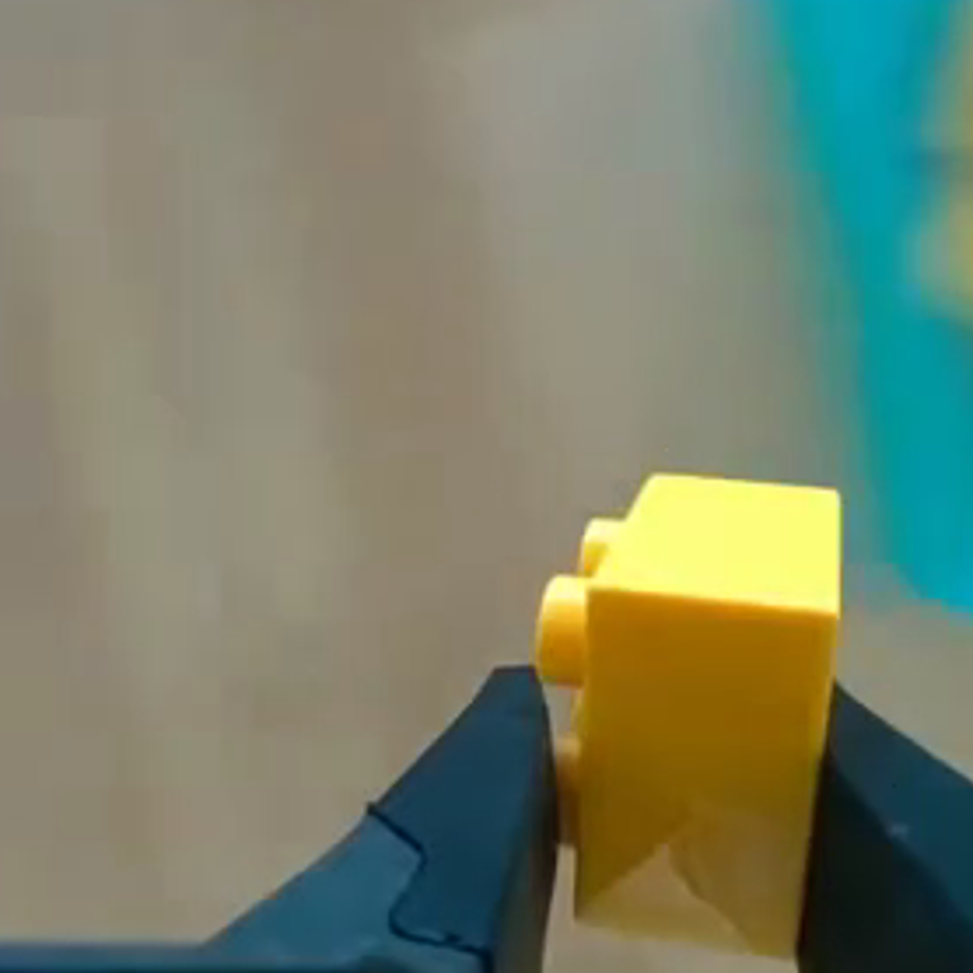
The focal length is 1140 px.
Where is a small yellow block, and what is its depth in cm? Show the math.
Location: (691, 614)
Edge pixels: (580, 696), (823, 725)
Size in the image = √((823 − 580)² + (725 − 696)²) = 245 px
Real size ≈ 1.9 cm
Distance from the camera = focal length × real size ÷ size in the image = 1140 × 1.9 ÷ 245 = 8.8 cm
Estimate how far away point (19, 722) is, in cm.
22.9
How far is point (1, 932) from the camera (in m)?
0.224
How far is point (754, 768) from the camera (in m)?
0.087
